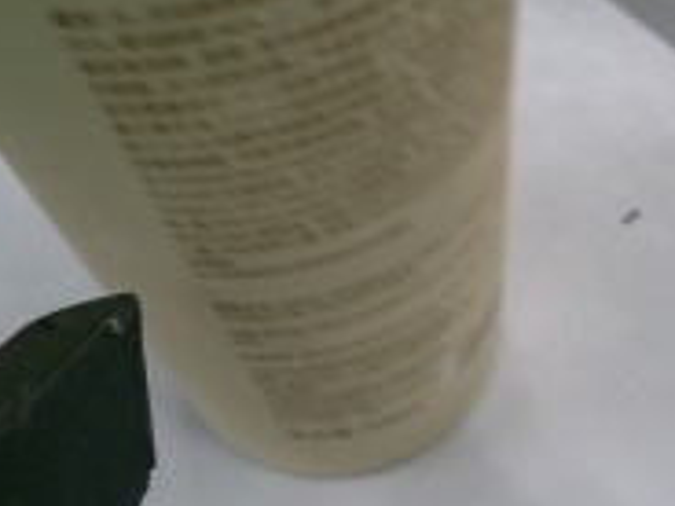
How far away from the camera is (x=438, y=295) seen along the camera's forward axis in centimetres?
12.8

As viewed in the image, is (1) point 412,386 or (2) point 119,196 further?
(1) point 412,386

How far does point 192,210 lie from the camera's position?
96 millimetres

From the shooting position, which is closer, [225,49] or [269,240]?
[225,49]

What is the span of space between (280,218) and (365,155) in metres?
0.013

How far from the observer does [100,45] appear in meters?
0.077

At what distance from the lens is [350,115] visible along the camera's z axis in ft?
0.288

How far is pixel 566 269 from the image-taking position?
7.84 inches

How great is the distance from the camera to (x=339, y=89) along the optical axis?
0.277ft

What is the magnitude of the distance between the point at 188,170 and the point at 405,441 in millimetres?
96

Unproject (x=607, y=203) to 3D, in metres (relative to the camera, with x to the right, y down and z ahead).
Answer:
(0.073, -0.013, 0.208)

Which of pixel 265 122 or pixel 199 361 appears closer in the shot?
pixel 265 122

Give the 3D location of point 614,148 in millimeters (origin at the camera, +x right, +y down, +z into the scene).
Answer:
(78, -29, 218)

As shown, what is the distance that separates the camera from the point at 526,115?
23.0 centimetres

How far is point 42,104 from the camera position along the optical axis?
8.6 cm

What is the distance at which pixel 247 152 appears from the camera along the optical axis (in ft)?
0.288

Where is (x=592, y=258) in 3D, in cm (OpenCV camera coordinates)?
(6.6, 0.1, 20.0)

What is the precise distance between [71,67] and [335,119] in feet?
0.087

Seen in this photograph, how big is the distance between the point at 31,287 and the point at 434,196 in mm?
151

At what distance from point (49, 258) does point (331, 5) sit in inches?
6.80

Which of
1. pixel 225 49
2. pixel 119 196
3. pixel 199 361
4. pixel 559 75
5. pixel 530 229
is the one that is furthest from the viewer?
pixel 559 75

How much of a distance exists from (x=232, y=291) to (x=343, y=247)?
17mm

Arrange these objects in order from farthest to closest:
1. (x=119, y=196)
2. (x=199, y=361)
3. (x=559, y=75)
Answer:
(x=559, y=75), (x=199, y=361), (x=119, y=196)
